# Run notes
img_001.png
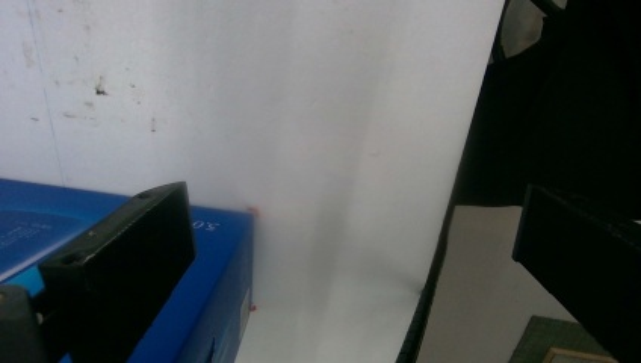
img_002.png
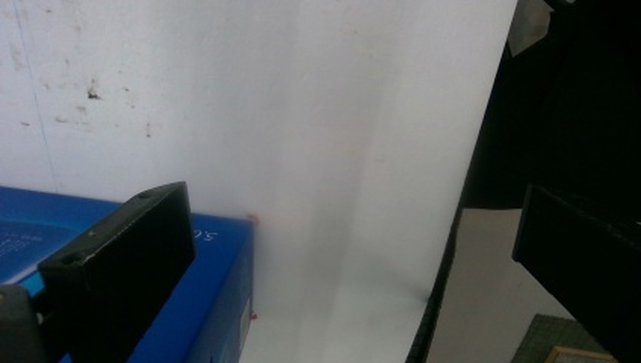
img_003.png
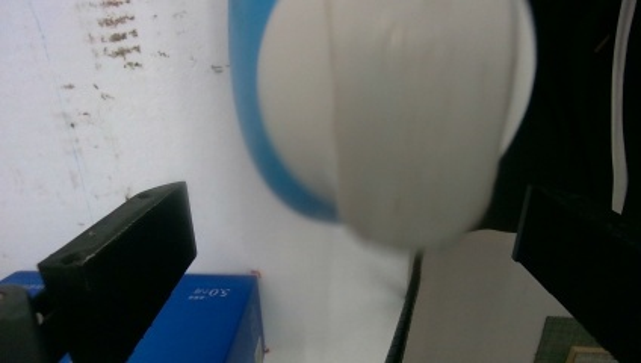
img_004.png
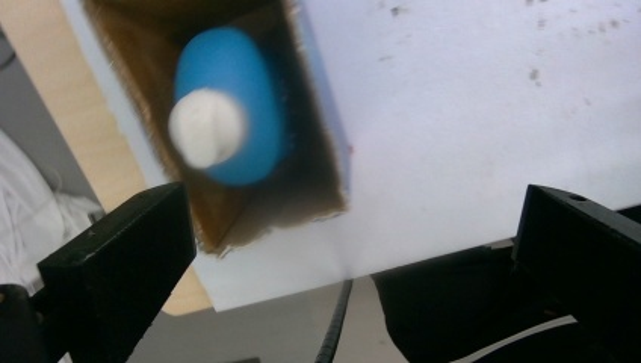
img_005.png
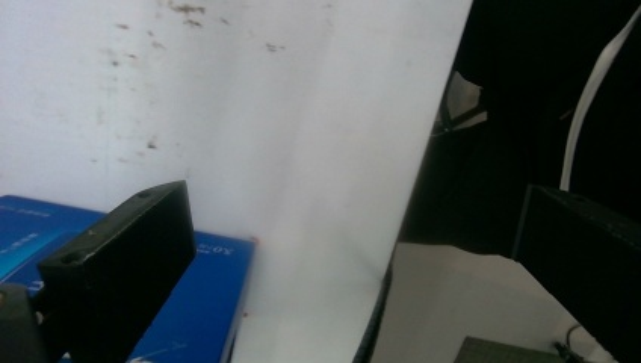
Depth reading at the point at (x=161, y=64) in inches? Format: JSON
{"answer_in": 11.2}
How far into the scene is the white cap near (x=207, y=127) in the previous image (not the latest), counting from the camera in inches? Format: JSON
{"answer_in": 5.3}
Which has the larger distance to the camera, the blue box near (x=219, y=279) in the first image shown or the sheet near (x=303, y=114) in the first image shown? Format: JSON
{"answer": "sheet"}
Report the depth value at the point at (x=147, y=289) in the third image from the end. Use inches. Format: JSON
{"answer_in": 3.1}
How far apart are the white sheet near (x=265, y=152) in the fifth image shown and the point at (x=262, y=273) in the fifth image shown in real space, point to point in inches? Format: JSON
{"answer_in": 5.2}
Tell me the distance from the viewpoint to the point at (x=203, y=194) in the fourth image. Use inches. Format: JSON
{"answer_in": 8.3}
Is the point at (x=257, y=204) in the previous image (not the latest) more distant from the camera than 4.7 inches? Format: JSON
{"answer": true}
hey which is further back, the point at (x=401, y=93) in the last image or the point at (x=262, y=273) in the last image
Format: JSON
{"answer": "point at (x=262, y=273) in the last image"}
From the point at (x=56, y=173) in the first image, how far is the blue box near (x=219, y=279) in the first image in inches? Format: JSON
{"answer_in": 6.8}
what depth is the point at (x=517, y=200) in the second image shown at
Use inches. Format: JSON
{"answer_in": 13.9}
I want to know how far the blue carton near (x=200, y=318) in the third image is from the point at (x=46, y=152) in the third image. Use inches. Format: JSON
{"answer_in": 7.8}
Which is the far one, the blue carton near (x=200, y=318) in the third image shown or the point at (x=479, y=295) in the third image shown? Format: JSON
{"answer": "point at (x=479, y=295) in the third image shown"}
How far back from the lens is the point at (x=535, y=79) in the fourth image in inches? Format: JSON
{"answer_in": 12.0}
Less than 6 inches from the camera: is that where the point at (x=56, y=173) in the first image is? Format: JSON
{"answer": false}
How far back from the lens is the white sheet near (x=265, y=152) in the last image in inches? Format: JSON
{"answer_in": 12.2}
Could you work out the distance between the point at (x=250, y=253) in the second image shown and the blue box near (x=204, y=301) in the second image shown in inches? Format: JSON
{"answer_in": 3.0}
